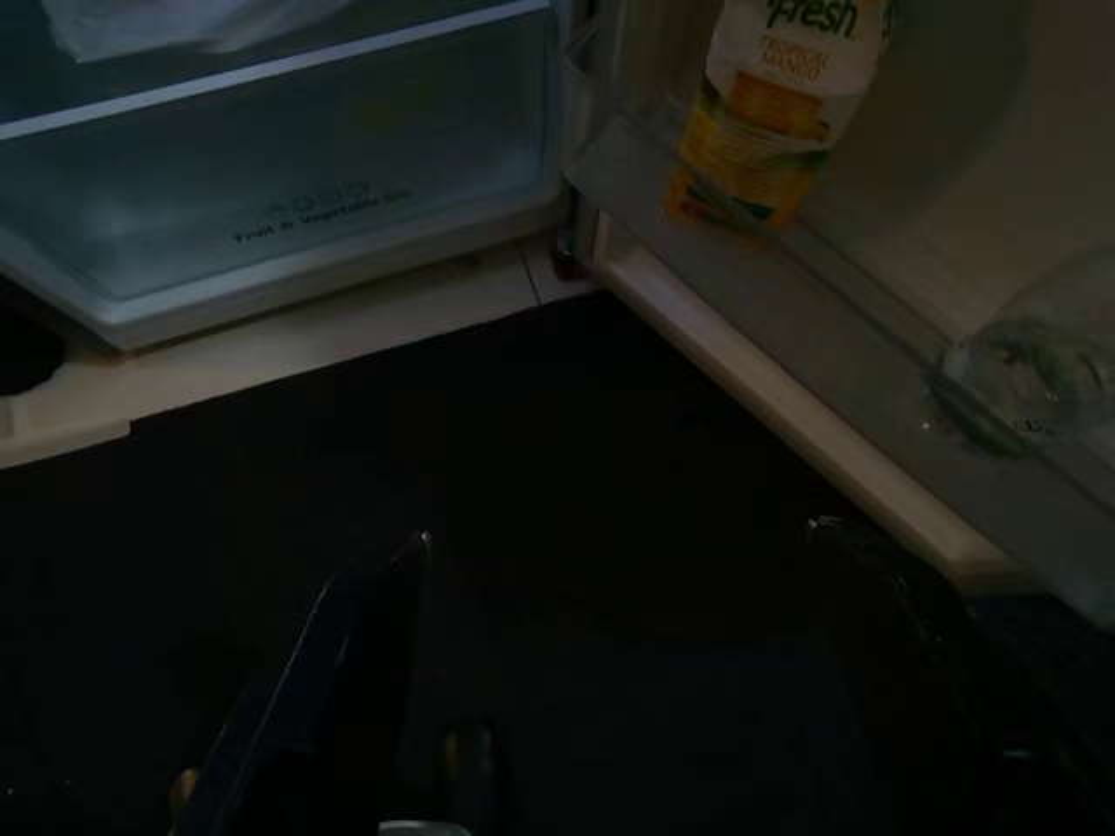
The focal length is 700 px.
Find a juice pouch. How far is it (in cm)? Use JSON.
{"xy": [791, 65], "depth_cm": 26.7}
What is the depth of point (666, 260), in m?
0.398
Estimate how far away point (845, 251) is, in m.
0.387
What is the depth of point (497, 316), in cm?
73.7
